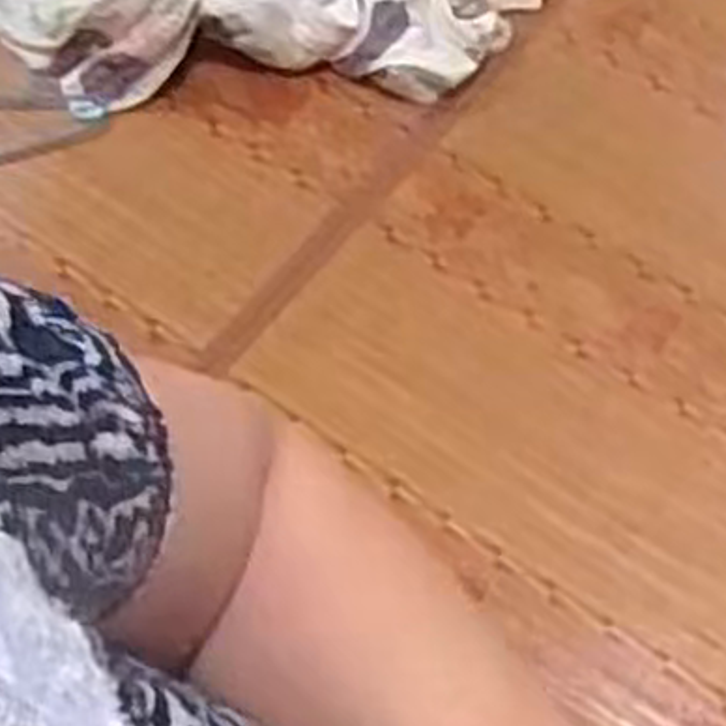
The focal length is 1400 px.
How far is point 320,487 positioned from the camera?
0.40m

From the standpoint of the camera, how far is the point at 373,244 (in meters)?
1.19

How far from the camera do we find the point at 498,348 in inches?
44.87

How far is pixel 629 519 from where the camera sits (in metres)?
1.07

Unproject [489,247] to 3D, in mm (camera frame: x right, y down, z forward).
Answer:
(108, -99, 1189)

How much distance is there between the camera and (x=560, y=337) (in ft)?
3.73

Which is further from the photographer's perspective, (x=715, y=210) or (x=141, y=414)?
(x=715, y=210)

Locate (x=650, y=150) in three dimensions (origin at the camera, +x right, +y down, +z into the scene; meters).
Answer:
(0.258, -0.191, 1.236)

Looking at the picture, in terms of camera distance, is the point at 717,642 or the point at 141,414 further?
the point at 717,642

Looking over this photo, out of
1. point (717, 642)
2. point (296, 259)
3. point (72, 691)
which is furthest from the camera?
point (296, 259)

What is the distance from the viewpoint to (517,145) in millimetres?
1230

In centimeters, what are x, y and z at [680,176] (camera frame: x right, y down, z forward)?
(28.3, -16.6, 122.5)

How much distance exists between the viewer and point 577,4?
1319mm

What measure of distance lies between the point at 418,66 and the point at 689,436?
40.8 cm

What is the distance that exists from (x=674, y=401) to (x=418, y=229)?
0.857ft

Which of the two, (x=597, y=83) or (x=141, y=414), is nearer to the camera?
(x=141, y=414)

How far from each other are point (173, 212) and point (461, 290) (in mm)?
261

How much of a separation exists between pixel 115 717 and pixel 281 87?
1042 millimetres

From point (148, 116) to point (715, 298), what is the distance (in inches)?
20.63

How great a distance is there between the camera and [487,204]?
120.6cm

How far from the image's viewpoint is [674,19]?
1.31 meters

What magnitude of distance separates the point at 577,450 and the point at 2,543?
85.5cm

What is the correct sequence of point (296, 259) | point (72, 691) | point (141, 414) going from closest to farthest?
point (72, 691)
point (141, 414)
point (296, 259)
